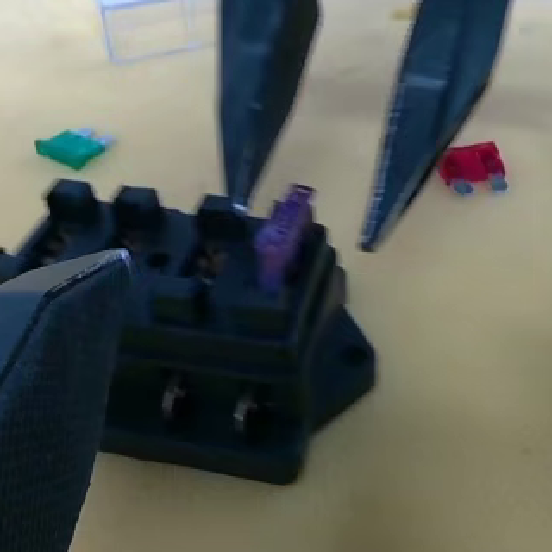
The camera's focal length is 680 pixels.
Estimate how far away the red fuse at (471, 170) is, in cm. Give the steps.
Real size ≈ 1.4 cm
Opposite edges: (469, 145), (474, 189)
Size in pixels = √((474 - 469)² + (189 - 145)²) = 44 px
Depth = focal length × real size / size in pixels = 680 × 1.4 / 44 = 21.6 cm
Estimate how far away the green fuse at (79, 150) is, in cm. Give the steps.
Real size ≈ 2.4 cm
Opposite edges: (37, 150), (107, 150)
Size in pixels = 107 - 37 = 70 px
Depth = focal length × real size / size in pixels = 680 × 2.4 / 70 = 23.3 cm
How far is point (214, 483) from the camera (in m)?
0.13
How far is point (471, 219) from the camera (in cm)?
19.0
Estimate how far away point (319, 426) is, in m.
0.14
